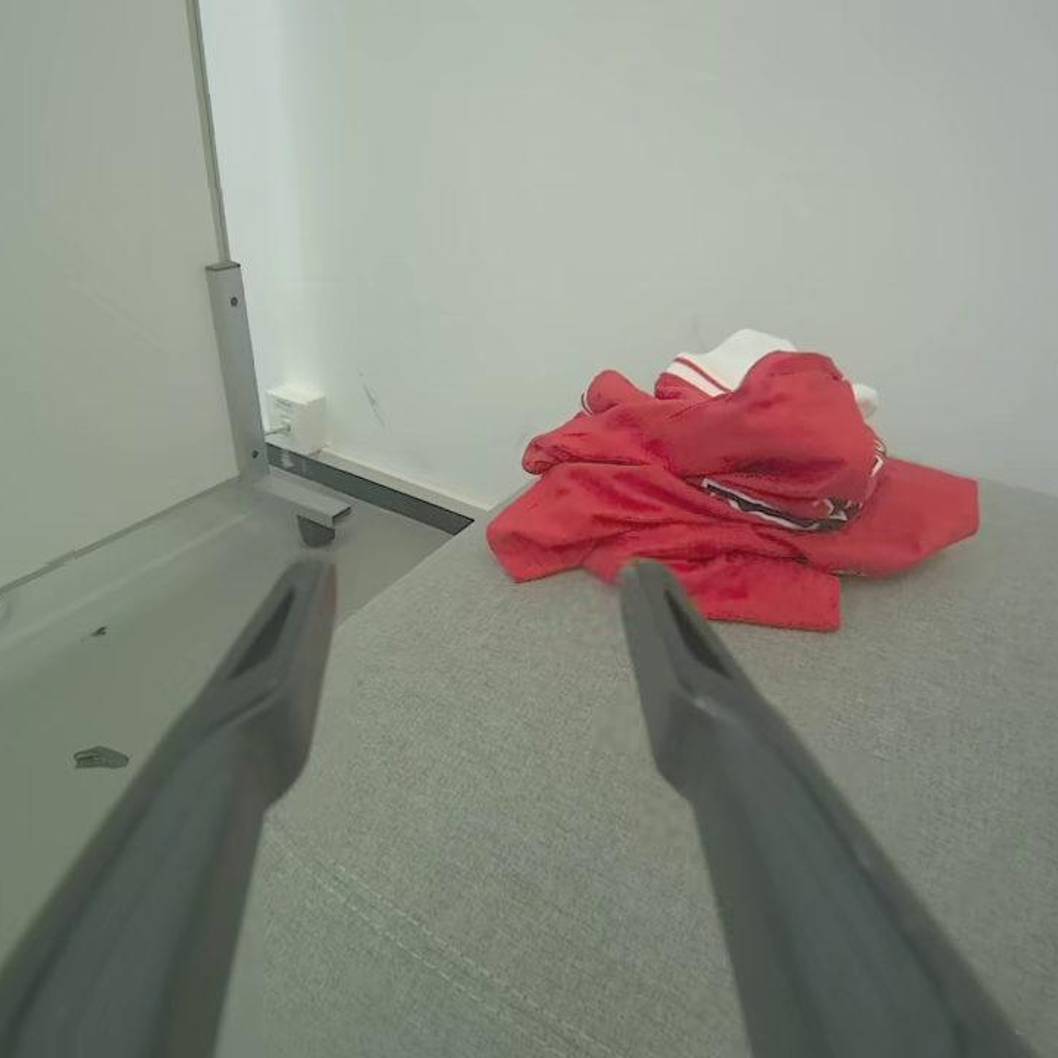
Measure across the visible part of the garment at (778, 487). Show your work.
Physical span ~ 23.6 cm
Opposite edges: (525, 456), (977, 512)
Span in pixels = sqrt((977 - 525)**2 + (512 - 456)**2) = 455 px
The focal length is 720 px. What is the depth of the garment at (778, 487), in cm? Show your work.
Depth = focal length * physical span / span in pixels = 720 * 23.6 / 455 = 37.3 cm
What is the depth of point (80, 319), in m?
0.823
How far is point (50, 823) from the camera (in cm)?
67.6
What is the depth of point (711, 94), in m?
0.659
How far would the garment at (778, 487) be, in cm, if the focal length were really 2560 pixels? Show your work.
Depth = focal length * physical span / span in pixels = 2560 * 23.6 / 455 = 132.8 cm
